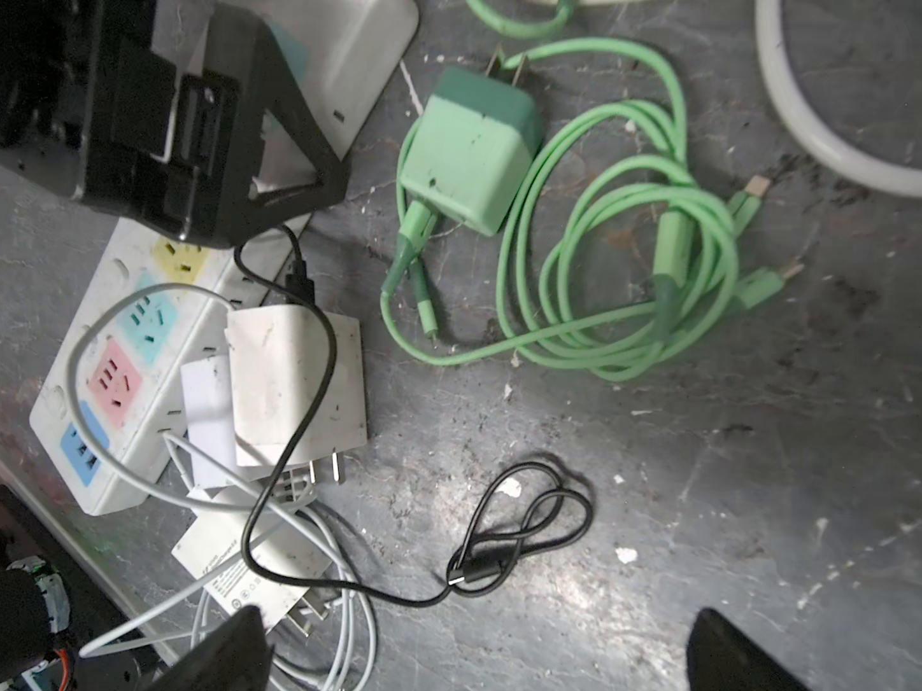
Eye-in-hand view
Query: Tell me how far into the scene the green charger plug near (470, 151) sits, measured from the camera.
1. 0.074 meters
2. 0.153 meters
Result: 2
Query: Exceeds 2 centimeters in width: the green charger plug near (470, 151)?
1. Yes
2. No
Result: 1
